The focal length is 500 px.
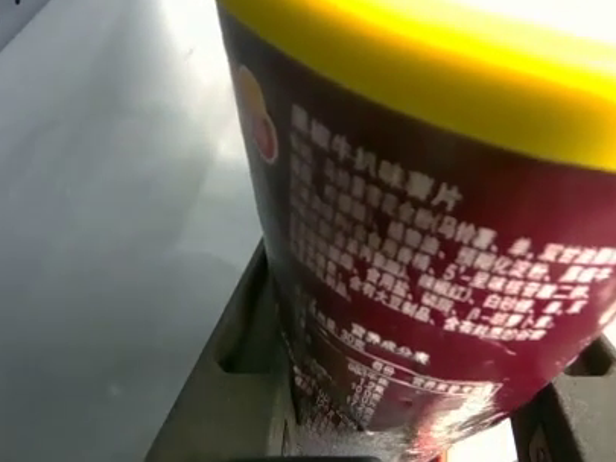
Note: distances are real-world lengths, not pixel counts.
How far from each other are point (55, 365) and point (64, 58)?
211 mm

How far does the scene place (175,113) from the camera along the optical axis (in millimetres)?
309

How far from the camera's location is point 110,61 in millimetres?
336

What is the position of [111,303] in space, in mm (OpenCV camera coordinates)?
(-88, 33, 235)

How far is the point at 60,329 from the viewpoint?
0.227 m

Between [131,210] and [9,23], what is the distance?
18.3cm

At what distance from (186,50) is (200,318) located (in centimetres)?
19.9

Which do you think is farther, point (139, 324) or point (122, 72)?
point (122, 72)

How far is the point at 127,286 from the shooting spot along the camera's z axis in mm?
240

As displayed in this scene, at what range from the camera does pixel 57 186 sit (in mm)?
274

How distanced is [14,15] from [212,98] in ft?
0.492

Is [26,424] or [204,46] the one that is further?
[204,46]

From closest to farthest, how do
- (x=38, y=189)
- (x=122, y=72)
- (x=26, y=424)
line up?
(x=26, y=424) < (x=38, y=189) < (x=122, y=72)

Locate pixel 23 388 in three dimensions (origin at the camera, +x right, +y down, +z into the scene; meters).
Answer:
(-0.115, 0.064, 0.212)

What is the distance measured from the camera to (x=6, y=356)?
0.219 metres

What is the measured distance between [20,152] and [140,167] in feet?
0.214

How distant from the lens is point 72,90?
31.9cm

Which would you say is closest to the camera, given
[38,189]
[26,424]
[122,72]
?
[26,424]

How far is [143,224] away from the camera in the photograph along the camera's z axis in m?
0.261

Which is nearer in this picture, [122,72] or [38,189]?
[38,189]

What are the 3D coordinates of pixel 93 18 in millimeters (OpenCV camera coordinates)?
(-148, -147, 365)

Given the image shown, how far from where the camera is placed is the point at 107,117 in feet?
1.002

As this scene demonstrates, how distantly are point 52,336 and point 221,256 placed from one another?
7.9 centimetres
